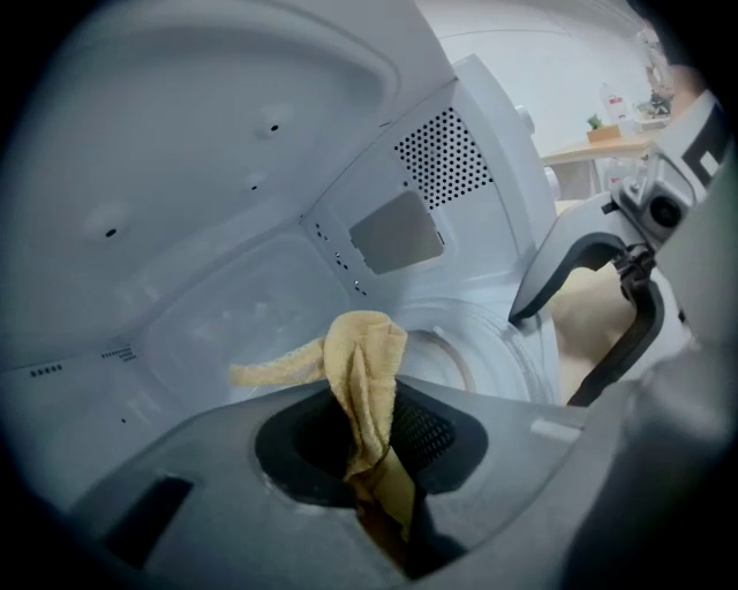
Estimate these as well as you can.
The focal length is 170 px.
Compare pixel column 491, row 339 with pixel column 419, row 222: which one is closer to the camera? Pixel column 491, row 339
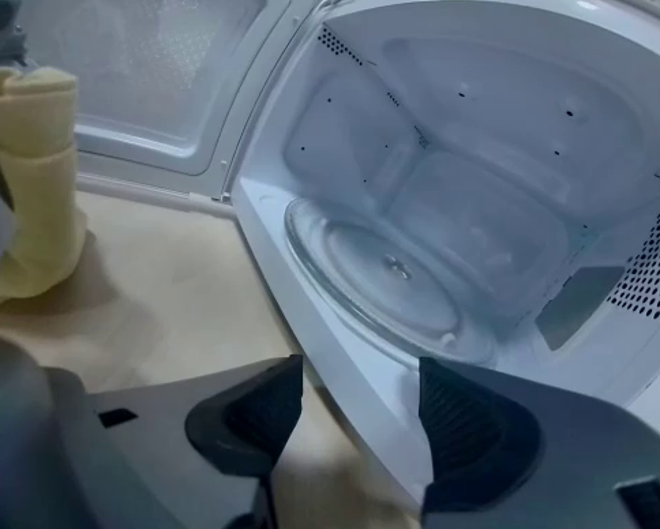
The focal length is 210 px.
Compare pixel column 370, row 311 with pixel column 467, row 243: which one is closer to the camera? Pixel column 370, row 311
